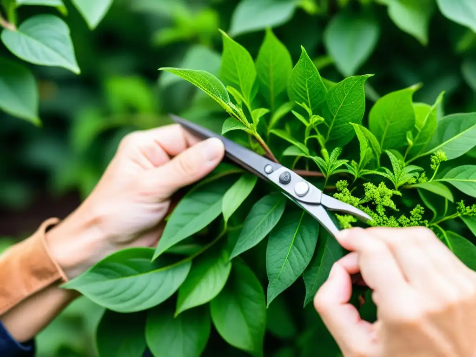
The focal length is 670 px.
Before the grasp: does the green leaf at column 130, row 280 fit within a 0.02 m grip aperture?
No
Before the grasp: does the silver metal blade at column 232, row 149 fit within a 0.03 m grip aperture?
Yes
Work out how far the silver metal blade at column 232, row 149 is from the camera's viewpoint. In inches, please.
~20.4 in
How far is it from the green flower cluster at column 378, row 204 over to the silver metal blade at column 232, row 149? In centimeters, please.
~12.5 cm
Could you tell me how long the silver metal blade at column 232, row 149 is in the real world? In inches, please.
~3.6 in
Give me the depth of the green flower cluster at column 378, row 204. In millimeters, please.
~452 mm
